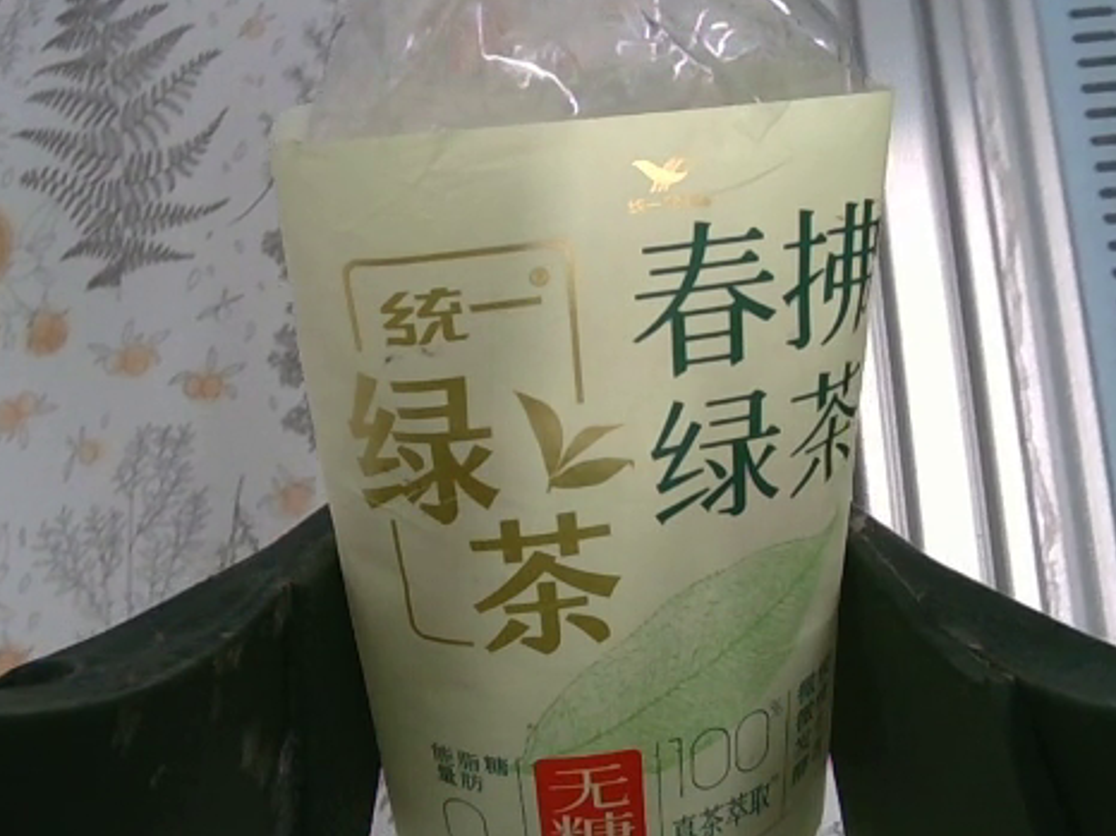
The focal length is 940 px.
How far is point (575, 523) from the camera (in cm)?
9.0
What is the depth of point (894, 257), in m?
0.369
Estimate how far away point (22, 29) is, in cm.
43.2
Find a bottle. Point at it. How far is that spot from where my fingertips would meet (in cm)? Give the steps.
Where the fingertips would meet: at (602, 501), depth: about 14.9 cm
Bottle: at (604, 501), depth: about 9.0 cm
Forward = object depth - fingertip depth = 9.0 - 14.9 = -5.9 cm
Right of the fingertips: about 0.0 cm
Down from the fingertips: about -0.7 cm
Total distance = sqrt(forward^2 + right^2 + down^2) = sqrt((-5.9)^2 + 0.0^2 + (-0.7)^2) = 5.9 cm
